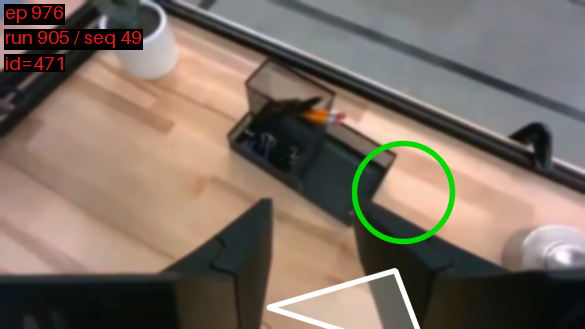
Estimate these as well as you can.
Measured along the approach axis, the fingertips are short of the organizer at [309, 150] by 30 cm.
